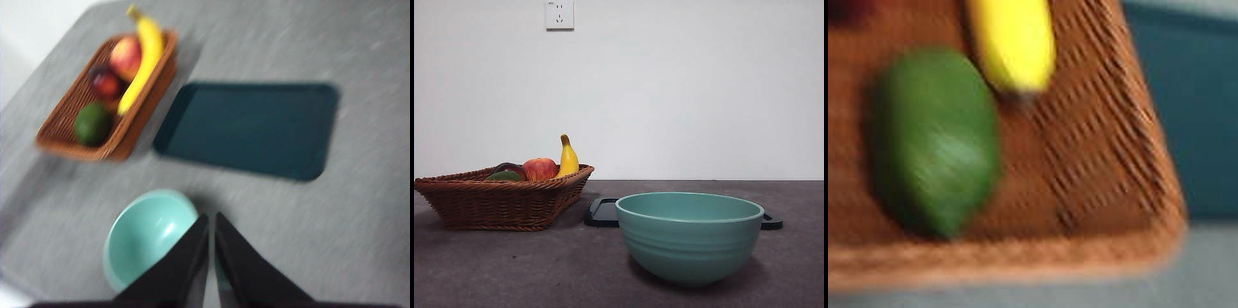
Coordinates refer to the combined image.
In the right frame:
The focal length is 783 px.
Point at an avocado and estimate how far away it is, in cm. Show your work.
Position in the image: (934, 142)
Endpoints: (867, 147), (1000, 140)
Span in pixels = sqrt((1000 - 867)^2 + (147 - 140)^2) = 133 px
True span ≈ 5.7 cm
Distance = focal length * true span / span in pixels = 783 * 5.7 / 133 = 33.6 cm
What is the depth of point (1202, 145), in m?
0.470
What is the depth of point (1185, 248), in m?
0.425
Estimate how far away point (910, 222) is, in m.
0.326
